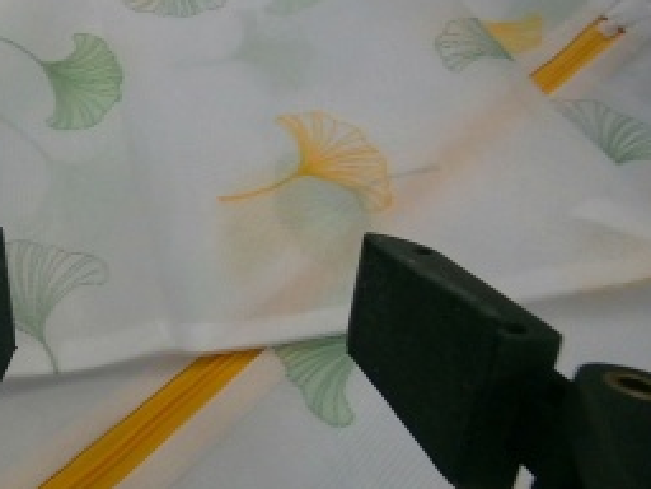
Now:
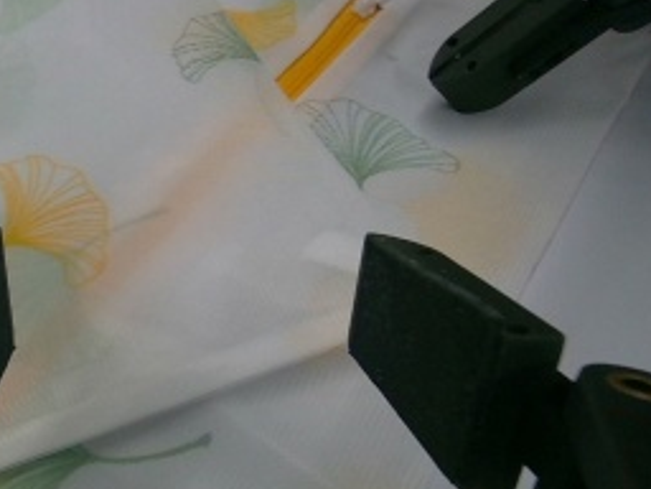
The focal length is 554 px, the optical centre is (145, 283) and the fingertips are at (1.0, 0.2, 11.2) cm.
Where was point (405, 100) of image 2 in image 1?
[650, 109]
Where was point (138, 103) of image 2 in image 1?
[407, 82]
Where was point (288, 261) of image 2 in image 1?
[558, 217]
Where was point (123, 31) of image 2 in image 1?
[388, 24]
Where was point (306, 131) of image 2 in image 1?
[561, 120]
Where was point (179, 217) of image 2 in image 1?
[449, 175]
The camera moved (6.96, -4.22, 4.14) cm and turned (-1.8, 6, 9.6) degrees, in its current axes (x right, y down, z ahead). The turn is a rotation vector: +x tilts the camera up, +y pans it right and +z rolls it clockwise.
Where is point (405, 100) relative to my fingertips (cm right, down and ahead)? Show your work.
Same point in image 1: (650, 109)
Lens distortion: small
Corrected for the turn = (650, 109) rotated by (1.8, -6, -9.6) degrees = (524, 33)
Disparity in x = 524 - 405 = 119 px
Pixels from centre = 524 - 145 = 379 px
Depth = (focal length × move right - pixels from centre × move ahead) / disparity = (554 × 6.96 - 379 × 4.14) / 119 = (3855.84 - 1569.06) / 119 = 2286.78 / 119 = 19.2 cm
Right of the camera = (x - centre x) × depth / focal length = (405 - 145) × 19.2 / 554 = 9.0 cm
Down from the camera = (y - centre y) × depth / focal length = (100 - 283) × 19.2 / 554 = -6.3 cm
Offset = (right, down, depth) - fingertips = (9.0, -6.3, 19.2) - (1.0, 0.2, 11.2) = (8.0, -6.5, 8.0) cm
Would the fingertips close on that exact spot? no
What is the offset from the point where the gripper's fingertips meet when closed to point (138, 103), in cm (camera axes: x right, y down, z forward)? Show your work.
Same point in image 1: (407, 82)
Lens distortion: small
Corrected for the turn = (407, 82) rotated by (1.8, -6, -9.6) degrees = (305, 35)
Disparity in x = 305 - 138 = 167 px
Pixels from centre = 305 - 145 = 160 px
Depth = (focal length × move right - pixels from centre × move ahead) / disparity = (554 × 6.96 - 160 × 4.14) / 167 = (3855.84 - 662.4) / 167 = 3193.44 / 167 = 19.1 cm
Right of the camera = (x - centre x) × depth / focal length = (138 - 145) × 19.1 / 554 = -0.2 cm
Down from the camera = (y - centre y) × depth / focal length = (103 - 283) × 19.1 / 554 = -6.2 cm
Offset = (right, down, depth) - fingertips = (-0.2, -6.2, 19.1) - (1.0, 0.2, 11.2) = (-1.2, -6.4, 7.9) cm
Would the fingertips close on that exact spot? no
